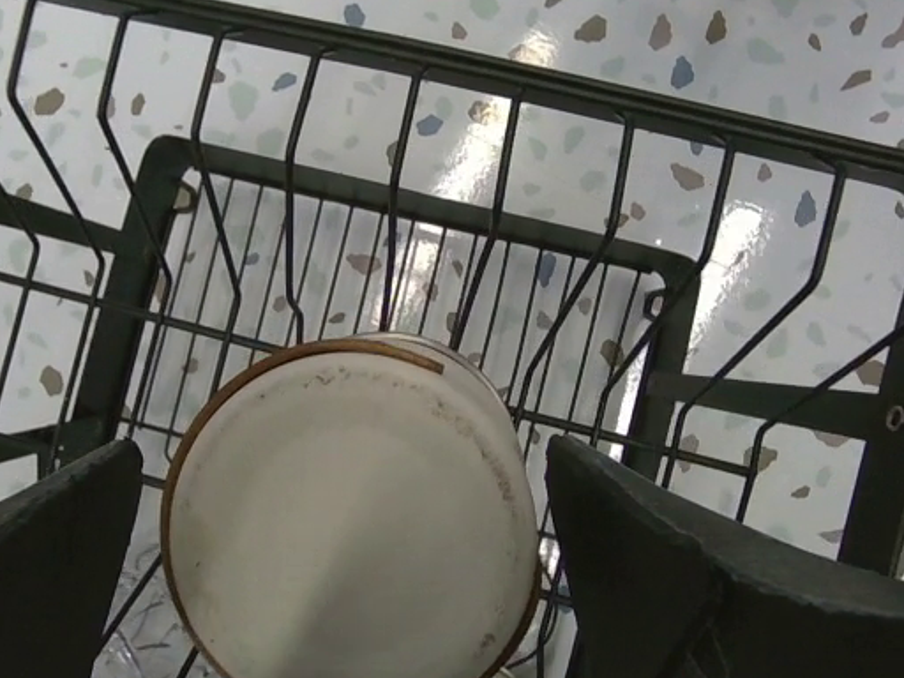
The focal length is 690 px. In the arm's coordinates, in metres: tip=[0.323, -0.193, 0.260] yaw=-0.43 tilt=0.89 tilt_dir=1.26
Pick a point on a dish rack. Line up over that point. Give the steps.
Dish rack: at (509, 278)
Going straight down, the gripper lands at: (344, 445)
Error right in the picture ≈ 0.050 m
Error up in the picture ≈ 0.066 m
Picture right, in the arm's axes = (cos(yaw), sin(yaw)) = (cos(-0.43), sin(-0.43)) = (0.909, -0.417)
Picture up, in the arm's axes = (-sin(yaw), cos(yaw)) = (0.417, 0.909)
Move = error right × picture right + error up × picture up = 0.050 × (0.909, -0.417) + 0.066 × (0.417, 0.909) = (0.073, 0.039) m
Goal = tip + move = (0.323, -0.193) + (0.073, 0.039) = (0.396, -0.154) m
Distance to move = √(0.073² + 0.039²) = 0.083 m
Lined up before moving (within 0.02 m)? 0.083 ≥ 0.02, so no
